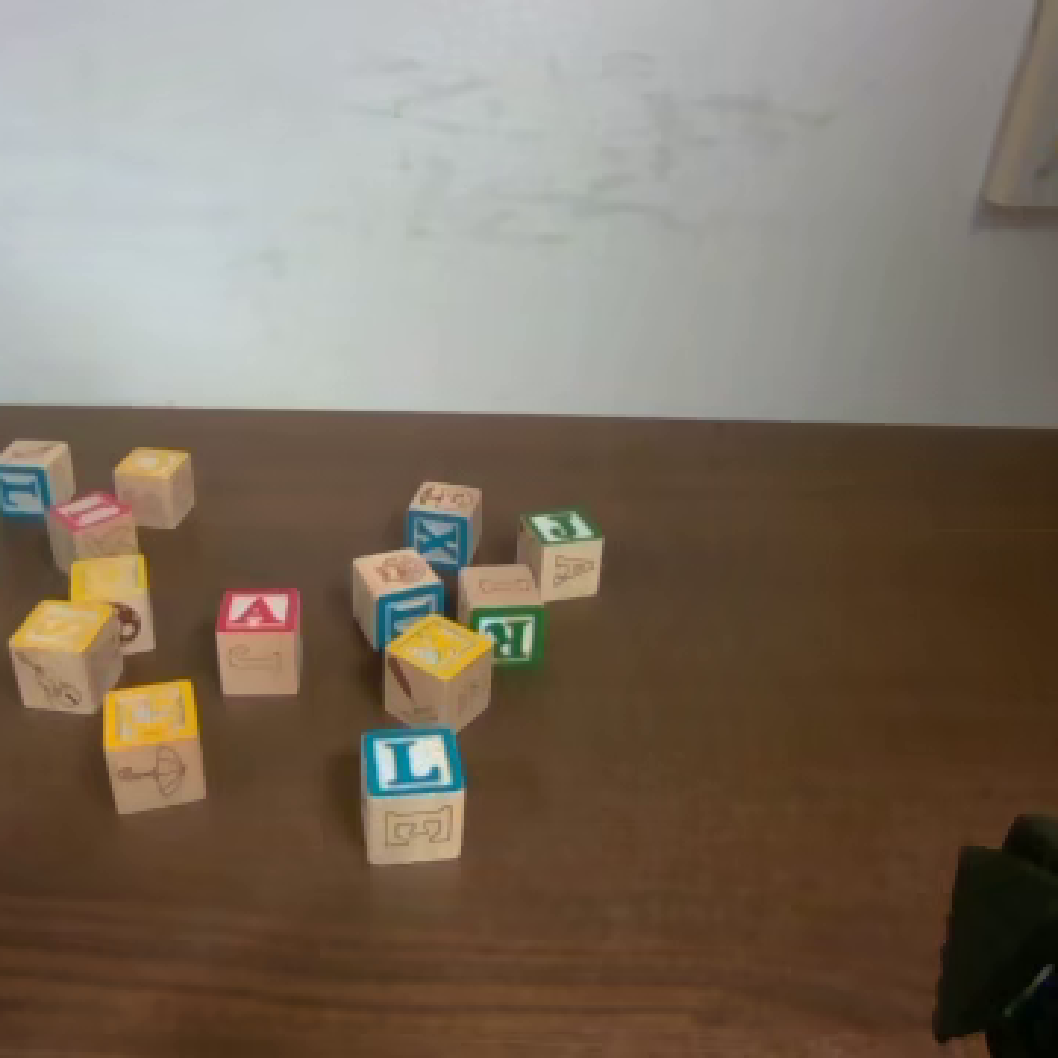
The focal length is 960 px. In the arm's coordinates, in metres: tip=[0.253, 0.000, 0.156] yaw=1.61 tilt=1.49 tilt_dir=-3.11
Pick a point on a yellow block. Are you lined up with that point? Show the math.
Yellow block: at (151, 715)
Where the gripper would land if it went straight down: below the picture
Error right in the picture ≈ -0.086 m
Error up in the picture ≈ 0.184 m
Picture right, in the arm's axes = (cos(yaw), sin(yaw)) = (cos(1.61), sin(1.61)) = (-0.039, 0.999)
Picture up, in the arm's axes = (-sin(yaw), cos(yaw)) = (-0.999, -0.039)
Move = error right * picture right + error up * picture up = -0.086 * (-0.039, 0.999) + 0.184 * (-0.999, -0.039) = (-0.180, -0.093) m
Goal = tip + move = (0.253, 0.000) + (-0.180, -0.093) = (0.073, -0.093) m
Distance to move = sqrt((-0.180)^2 + (-0.093)^2) = 0.203 m
Lined up (within 0.02 m)? 0.203 >= 0.02, so no
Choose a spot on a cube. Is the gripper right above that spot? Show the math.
Cube: at (409, 759)
Where the gripper would land if it went straight down: below the picture
Error right in the picture ≈ 0.001 m
Error up in the picture ≈ 0.163 m
Picture right, in the arm's axes = (cos(yaw), sin(yaw)) = (cos(1.61), sin(1.61)) = (-0.039, 0.999)
Picture up, in the arm's axes = (-sin(yaw), cos(yaw)) = (-0.999, -0.039)
Move = error right * picture right + error up * picture up = 0.001 * (-0.039, 0.999) + 0.163 * (-0.999, -0.039) = (-0.163, -0.005) m
Goal = tip + move = (0.253, 0.000) + (-0.163, -0.005) = (0.090, -0.005) m
Distance to move = sqrt((-0.163)^2 + (-0.005)^2) = 0.163 m
Lined up (within 0.02 m)? 0.163 >= 0.02, so no
